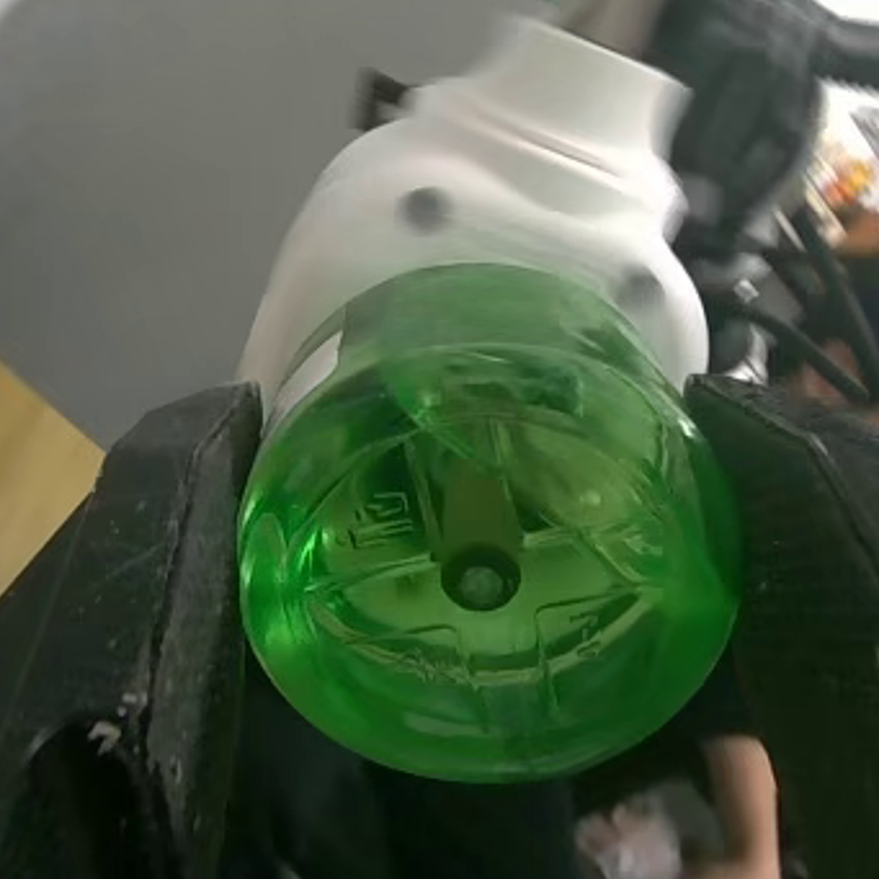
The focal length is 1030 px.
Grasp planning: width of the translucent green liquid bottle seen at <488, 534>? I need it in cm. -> About 4.2 cm across.
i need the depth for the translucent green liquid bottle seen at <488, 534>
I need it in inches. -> About 3.5 in from the camera.
